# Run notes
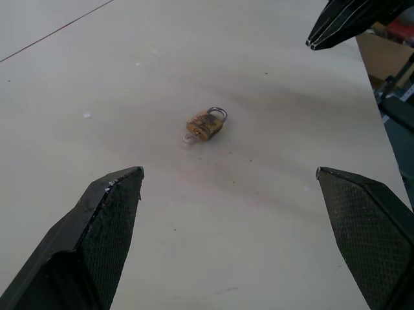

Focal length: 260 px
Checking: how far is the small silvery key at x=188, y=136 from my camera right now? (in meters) 0.216
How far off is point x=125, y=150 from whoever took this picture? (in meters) 0.195
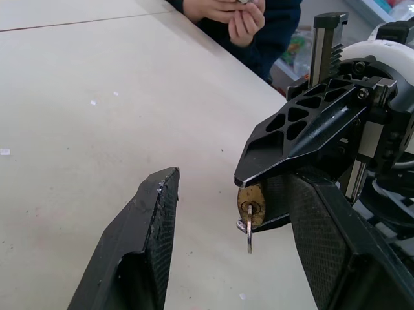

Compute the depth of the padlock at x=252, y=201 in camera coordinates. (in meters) 0.097
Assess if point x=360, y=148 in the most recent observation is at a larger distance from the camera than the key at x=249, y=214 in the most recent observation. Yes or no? Yes.
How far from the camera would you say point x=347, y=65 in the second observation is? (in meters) 0.123
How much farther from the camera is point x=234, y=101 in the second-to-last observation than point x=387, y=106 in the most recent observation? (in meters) 0.154
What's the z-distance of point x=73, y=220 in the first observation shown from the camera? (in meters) 0.063
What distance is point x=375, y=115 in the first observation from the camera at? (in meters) 0.302
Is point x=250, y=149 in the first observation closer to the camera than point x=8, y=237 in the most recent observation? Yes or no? No.
